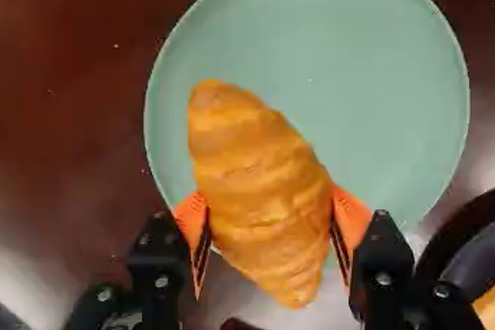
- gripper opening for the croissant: 0.059 m
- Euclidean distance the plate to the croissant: 0.169 m
